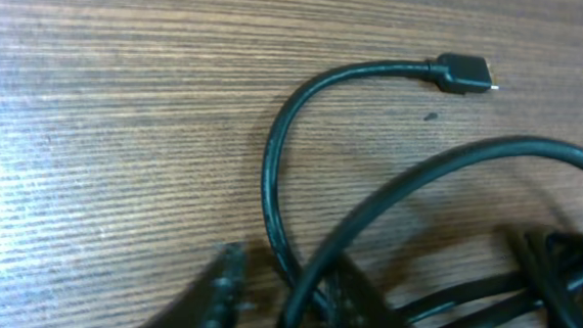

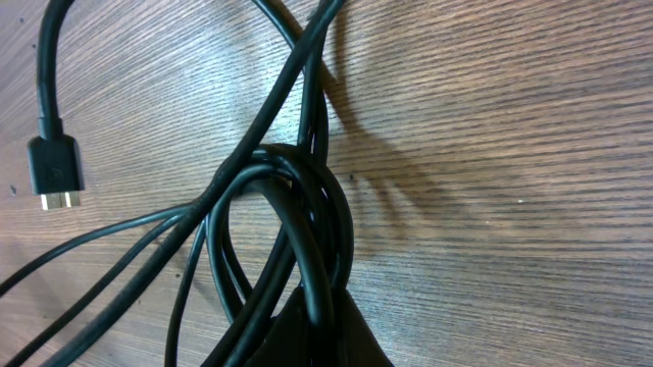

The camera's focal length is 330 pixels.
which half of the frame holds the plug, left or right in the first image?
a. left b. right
b. right
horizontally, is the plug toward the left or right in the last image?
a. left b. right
a. left
